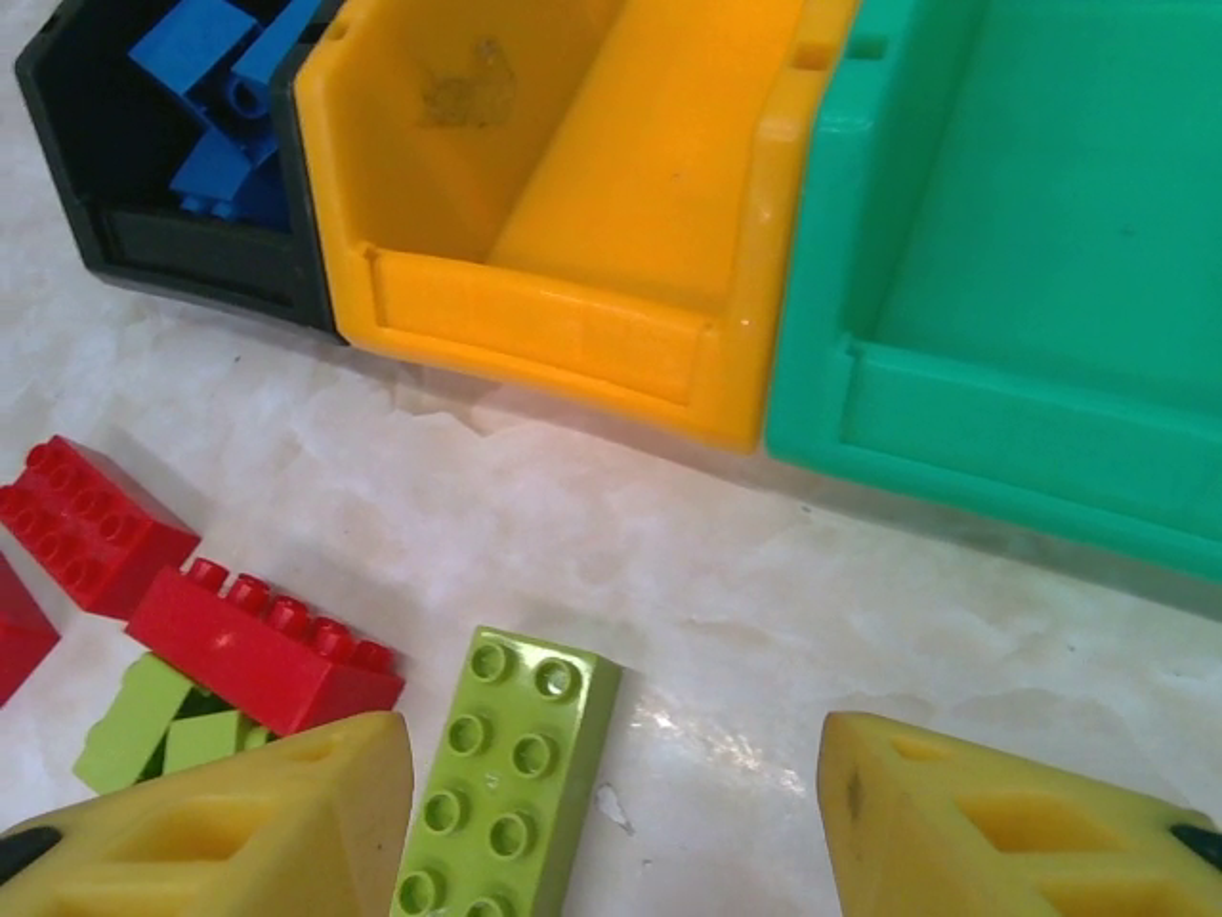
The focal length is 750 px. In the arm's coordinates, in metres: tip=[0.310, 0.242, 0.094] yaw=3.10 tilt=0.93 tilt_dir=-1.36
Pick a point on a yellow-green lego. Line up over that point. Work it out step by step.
Yellow-green lego: pixel (493, 835)
Going straight down, the gripper lands at: (730, 779)
Error right in the image ≈ -0.046 m
Error up in the image ≈ -0.011 m
Image right, in the arm's axes = (cos(yaw), sin(yaw)) = (cos(3.10), sin(3.10)) = (-0.999, 0.042)
Image up, in the arm's axes = (-sin(yaw), cos(yaw)) = (-0.042, -0.999)
Move = error right × image right + error up × image up = -0.046 × (-0.999, 0.042) + (-0.011) × (-0.042, -0.999) = (0.046, 0.009) m
Goal = tip + move = (0.310, 0.242) + (0.046, 0.009) = (0.356, 0.251) m
Length of the move = √(0.046² + 0.009²) = 0.047 m
Lined up to begin with (within 0.02 m)? 0.047 ≥ 0.02, so no
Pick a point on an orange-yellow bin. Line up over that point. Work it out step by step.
Orange-yellow bin: pixel (554, 182)
Going straight down, the gripper lands at: (730, 779)
Error right in the image ≈ -0.042 m
Error up in the image ≈ 0.178 m
Image right, in the arm's axes = (cos(yaw), sin(yaw)) = (cos(3.10), sin(3.10)) = (-0.999, 0.042)
Image up, in the arm's axes = (-sin(yaw), cos(yaw)) = (-0.042, -0.999)
Move = error right × image right + error up × image up = -0.042 × (-0.999, 0.042) + 0.178 × (-0.042, -0.999) = (0.034, -0.180) m
Goal = tip + move = (0.310, 0.242) + (0.034, -0.180) = (0.344, 0.062) m
Length of the move = √(0.034² + (-0.180)²) = 0.183 m
Lined up to begin with (within 0.02 m)? 0.183 ≥ 0.02, so no
